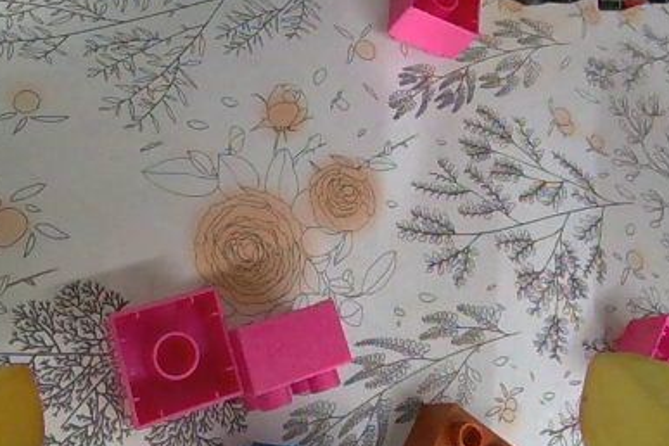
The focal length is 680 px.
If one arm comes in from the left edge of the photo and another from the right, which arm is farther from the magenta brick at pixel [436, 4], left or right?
left
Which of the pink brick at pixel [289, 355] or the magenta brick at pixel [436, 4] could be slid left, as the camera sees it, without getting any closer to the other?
the pink brick
